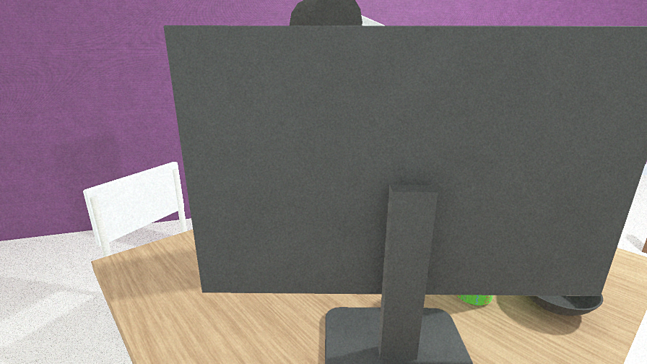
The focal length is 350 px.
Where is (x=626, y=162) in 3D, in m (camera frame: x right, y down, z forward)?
(0.380, -0.025, 0.441)

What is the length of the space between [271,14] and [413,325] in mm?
2649

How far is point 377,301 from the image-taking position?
660mm

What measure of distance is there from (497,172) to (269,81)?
0.31 metres

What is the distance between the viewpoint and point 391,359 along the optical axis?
0.52m

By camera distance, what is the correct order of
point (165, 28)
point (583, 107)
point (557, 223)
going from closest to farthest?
point (165, 28) → point (583, 107) → point (557, 223)

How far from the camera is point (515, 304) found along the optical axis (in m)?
0.65

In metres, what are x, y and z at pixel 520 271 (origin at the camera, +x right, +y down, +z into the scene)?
(0.280, 0.127, 0.499)

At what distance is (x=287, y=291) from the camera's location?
51.5 cm

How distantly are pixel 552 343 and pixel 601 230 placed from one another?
0.22m

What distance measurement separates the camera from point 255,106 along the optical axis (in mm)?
422

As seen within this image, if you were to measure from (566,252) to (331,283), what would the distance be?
331mm

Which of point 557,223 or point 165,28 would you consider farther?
point 557,223

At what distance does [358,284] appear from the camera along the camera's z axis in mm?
509

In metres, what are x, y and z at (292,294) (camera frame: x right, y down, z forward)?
(-0.059, 0.217, 0.679)

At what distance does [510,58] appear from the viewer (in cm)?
40.0

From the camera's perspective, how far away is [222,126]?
431mm

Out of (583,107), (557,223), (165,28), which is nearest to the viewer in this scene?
(165,28)

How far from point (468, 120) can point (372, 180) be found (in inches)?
5.35

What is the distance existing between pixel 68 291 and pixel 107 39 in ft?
5.45

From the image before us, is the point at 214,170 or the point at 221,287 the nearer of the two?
the point at 214,170

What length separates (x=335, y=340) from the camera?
0.56 m

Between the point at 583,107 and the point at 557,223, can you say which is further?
the point at 557,223
